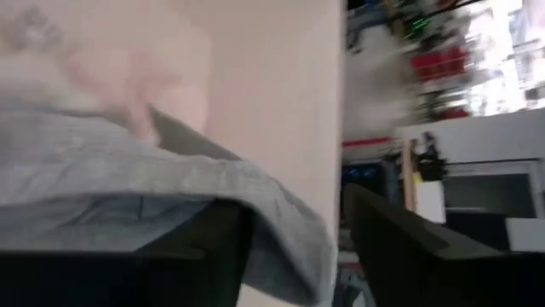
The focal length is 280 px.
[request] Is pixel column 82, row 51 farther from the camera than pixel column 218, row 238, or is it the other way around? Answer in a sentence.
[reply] Between pixel column 218, row 238 and pixel column 82, row 51, the one that lies farther from the camera is pixel column 82, row 51.
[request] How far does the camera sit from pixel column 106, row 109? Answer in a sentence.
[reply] Pixel column 106, row 109 is at a depth of 0.277 m.
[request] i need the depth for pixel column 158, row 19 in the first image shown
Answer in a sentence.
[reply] Looking through the camera, pixel column 158, row 19 in the first image shown is about 0.349 m away.
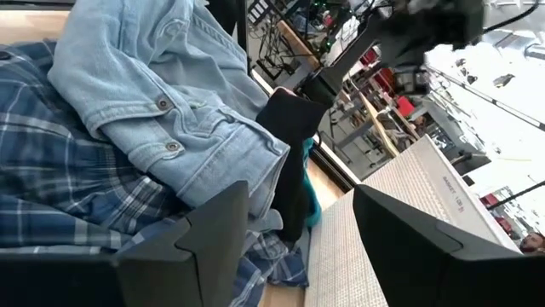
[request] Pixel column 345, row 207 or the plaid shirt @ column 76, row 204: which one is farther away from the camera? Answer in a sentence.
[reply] Of pixel column 345, row 207 and the plaid shirt @ column 76, row 204, the more distant from the viewpoint is pixel column 345, row 207.
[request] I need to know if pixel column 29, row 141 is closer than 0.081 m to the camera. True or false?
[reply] False.
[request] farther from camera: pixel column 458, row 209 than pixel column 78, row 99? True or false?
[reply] True.
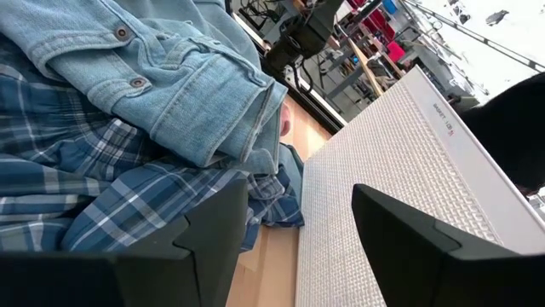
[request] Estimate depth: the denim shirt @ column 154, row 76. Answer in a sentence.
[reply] The denim shirt @ column 154, row 76 sits 0.171 m from the camera.
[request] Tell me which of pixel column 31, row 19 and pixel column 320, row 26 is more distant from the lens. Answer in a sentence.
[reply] Between pixel column 31, row 19 and pixel column 320, row 26, the object deeper in the scene is pixel column 320, row 26.
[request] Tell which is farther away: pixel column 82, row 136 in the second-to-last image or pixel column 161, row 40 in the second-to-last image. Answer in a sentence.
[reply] In terms of distance to the camera, between pixel column 82, row 136 in the second-to-last image and pixel column 161, row 40 in the second-to-last image the larger belongs to pixel column 161, row 40 in the second-to-last image.
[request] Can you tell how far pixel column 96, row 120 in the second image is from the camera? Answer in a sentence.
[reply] From where the picture was taken, pixel column 96, row 120 in the second image is about 0.178 m away.
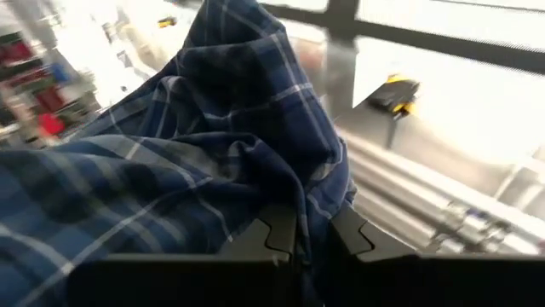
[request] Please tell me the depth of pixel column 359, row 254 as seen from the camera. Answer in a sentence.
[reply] Pixel column 359, row 254 is at a depth of 0.057 m.
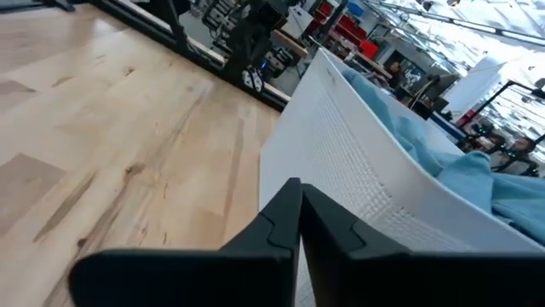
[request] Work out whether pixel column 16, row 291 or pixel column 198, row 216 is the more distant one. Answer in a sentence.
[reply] Looking at pixel column 16, row 291 and pixel column 198, row 216, the one further back is pixel column 198, row 216.
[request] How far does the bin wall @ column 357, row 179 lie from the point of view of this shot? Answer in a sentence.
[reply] The estimated depth of the bin wall @ column 357, row 179 from the camera is 0.217 m.
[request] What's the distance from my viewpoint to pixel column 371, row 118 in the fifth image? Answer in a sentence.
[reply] The camera is separated from pixel column 371, row 118 in the fifth image by 0.229 m.
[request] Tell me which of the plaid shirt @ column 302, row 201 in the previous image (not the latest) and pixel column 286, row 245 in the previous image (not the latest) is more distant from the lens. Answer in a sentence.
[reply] Between the plaid shirt @ column 302, row 201 in the previous image (not the latest) and pixel column 286, row 245 in the previous image (not the latest), the one lying at greater depth is the plaid shirt @ column 302, row 201 in the previous image (not the latest).
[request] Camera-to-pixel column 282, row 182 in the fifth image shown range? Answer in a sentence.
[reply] The range from the camera to pixel column 282, row 182 in the fifth image shown is 0.357 m.
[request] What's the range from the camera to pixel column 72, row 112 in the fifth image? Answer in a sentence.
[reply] In camera coordinates, pixel column 72, row 112 in the fifth image has a depth of 0.343 m.
